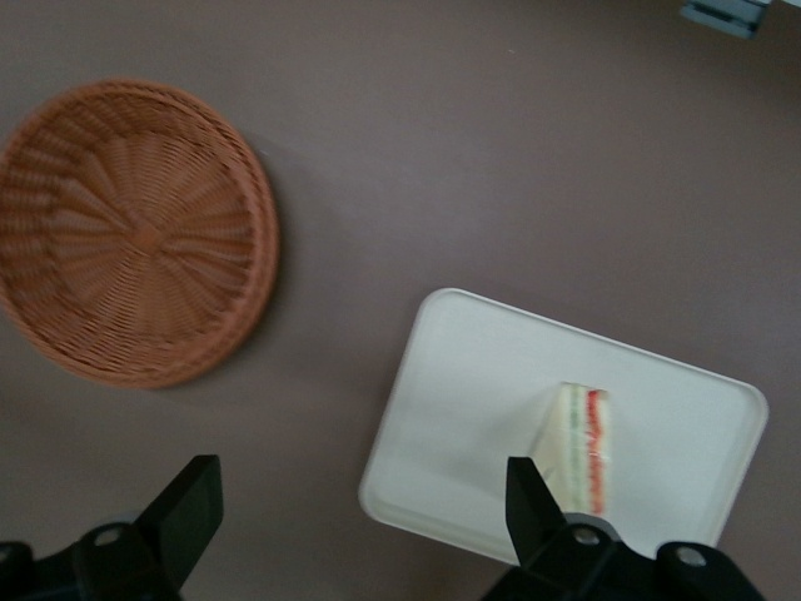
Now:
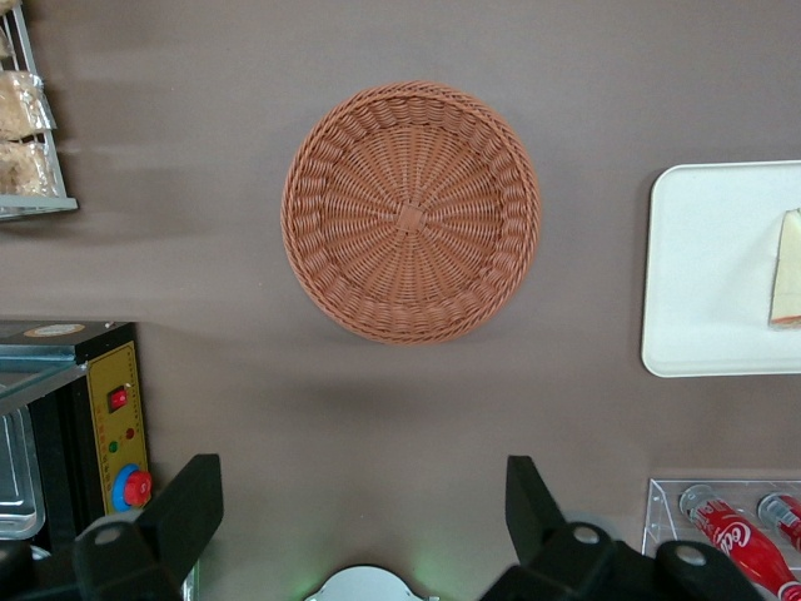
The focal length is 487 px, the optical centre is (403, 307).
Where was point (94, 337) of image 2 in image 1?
out of view
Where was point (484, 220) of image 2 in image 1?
[227, 271]
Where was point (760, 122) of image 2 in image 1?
[558, 274]
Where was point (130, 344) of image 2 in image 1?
out of view
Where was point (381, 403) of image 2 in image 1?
[59, 436]
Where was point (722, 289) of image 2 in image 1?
[473, 444]
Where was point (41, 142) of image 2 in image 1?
out of view
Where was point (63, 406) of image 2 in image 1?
out of view
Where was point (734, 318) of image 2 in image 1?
[478, 481]
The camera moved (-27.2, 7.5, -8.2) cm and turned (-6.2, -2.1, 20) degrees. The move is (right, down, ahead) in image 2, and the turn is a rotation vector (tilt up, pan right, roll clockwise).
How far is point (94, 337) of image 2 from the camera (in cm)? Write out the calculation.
In image 1: out of view, so can't triangulate
Depth ≈ 55.5 cm
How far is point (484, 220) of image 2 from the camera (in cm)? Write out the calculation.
In image 1: (227, 271)
Lens distortion: small
With the camera's turn undone = (227, 271) rotated by (6.2, 2.1, -20) degrees = (235, 279)
Parallax in x = 235 − 484 = -249 px
Pixels from centre = 235 − 403 = -168 px
Depth = (focal length × move right − pixels from centre × move ahead) / parallax = (487 × (-27.2) − (-168) × (-8.2)) / (-249) = (-13246.4 − 1377.6) / (-249) = -14624 / (-249) = 58.7 cm
